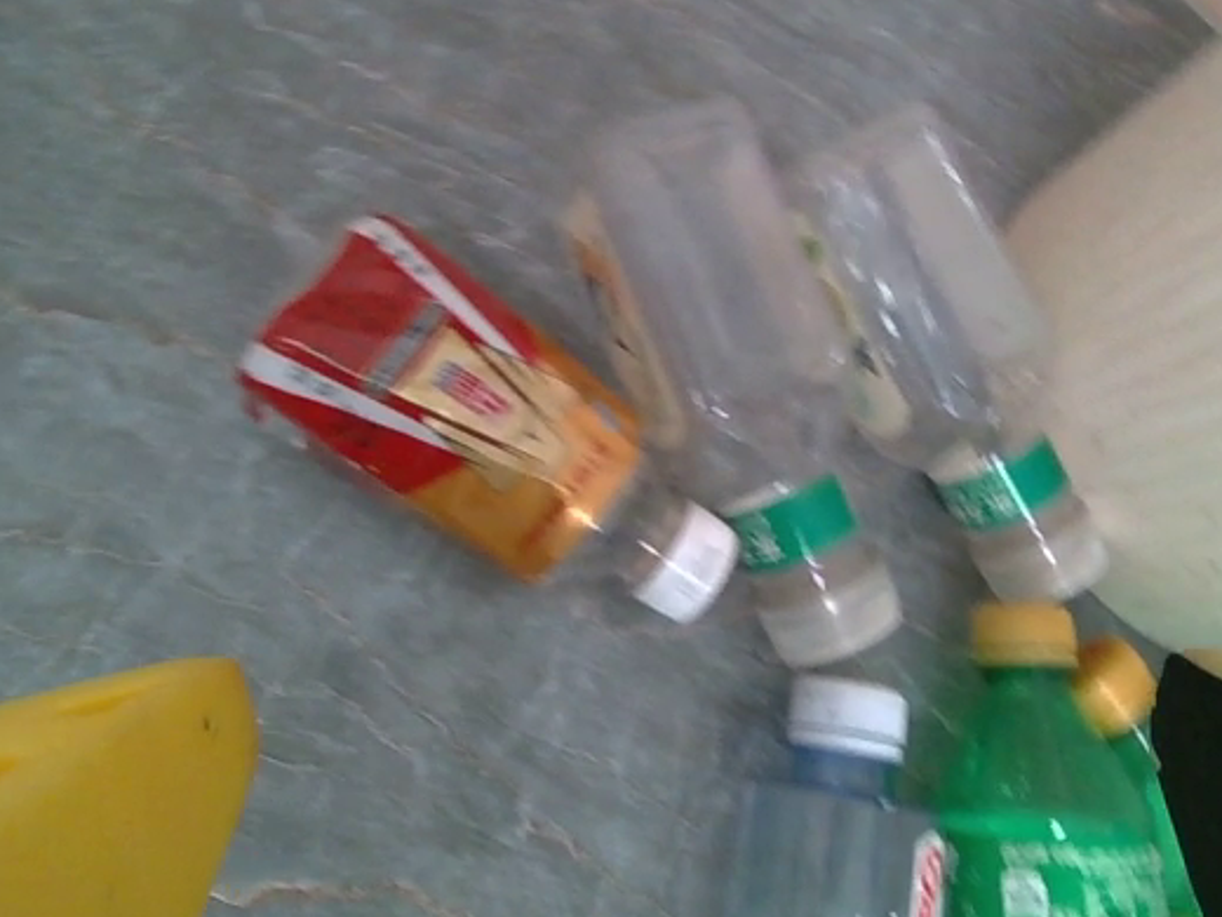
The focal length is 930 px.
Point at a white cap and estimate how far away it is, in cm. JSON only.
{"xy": [849, 715], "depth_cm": 24.8}
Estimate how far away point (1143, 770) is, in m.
0.274
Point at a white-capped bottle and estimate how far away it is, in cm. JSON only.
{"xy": [724, 344], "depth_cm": 25.5}
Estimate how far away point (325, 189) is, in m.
0.285
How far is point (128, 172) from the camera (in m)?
0.265
